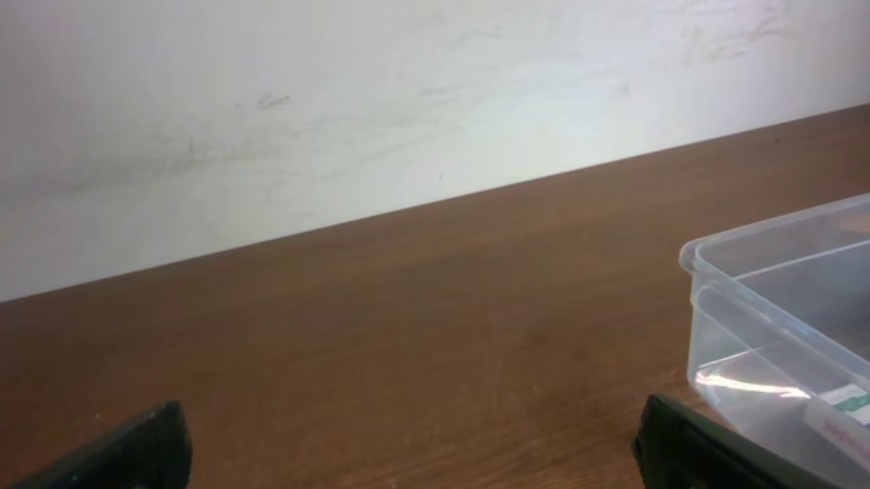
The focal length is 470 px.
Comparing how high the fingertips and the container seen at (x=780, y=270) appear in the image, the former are lower.
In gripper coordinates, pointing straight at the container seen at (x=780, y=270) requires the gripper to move down.
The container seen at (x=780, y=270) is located 29.7 cm from the end effector's fingertips.
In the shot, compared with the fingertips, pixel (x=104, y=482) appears lower.
